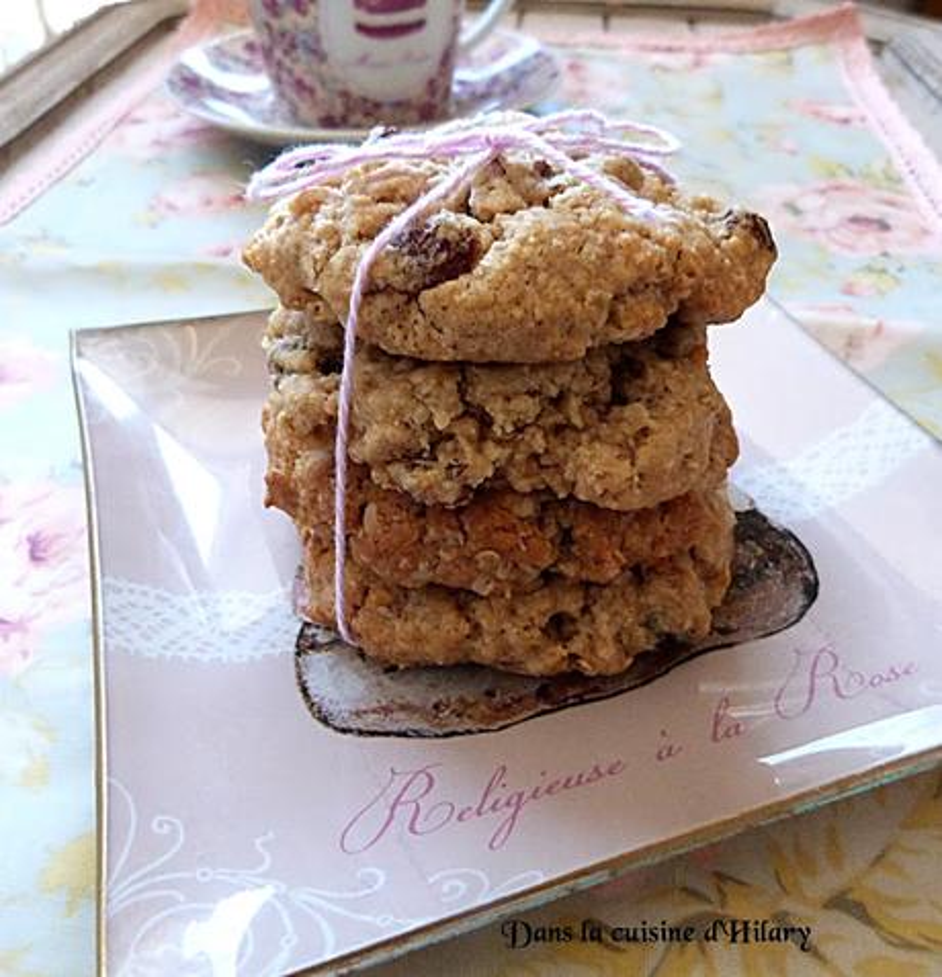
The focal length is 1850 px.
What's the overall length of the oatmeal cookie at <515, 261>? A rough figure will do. around 3 in
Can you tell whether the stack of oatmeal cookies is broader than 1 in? yep
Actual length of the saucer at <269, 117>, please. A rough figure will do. around 5 in
